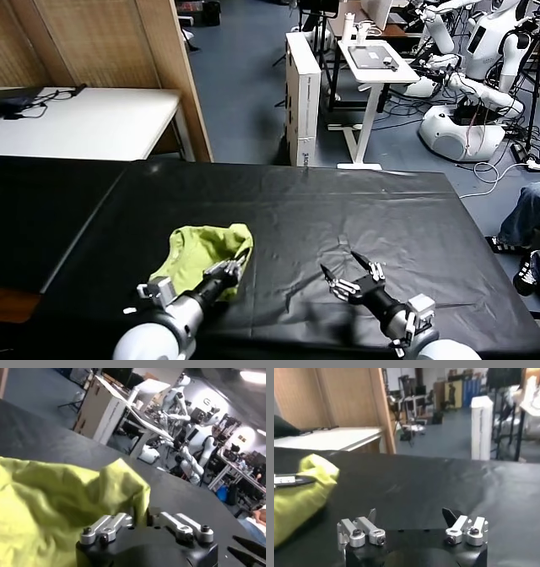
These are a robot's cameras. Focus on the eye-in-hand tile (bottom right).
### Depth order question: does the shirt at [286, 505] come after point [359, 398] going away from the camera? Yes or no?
No.

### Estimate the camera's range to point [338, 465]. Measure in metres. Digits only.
0.691

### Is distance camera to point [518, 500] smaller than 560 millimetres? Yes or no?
Yes.

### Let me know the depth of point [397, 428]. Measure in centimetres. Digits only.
452.6

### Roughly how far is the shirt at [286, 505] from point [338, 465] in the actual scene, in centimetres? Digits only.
40.3

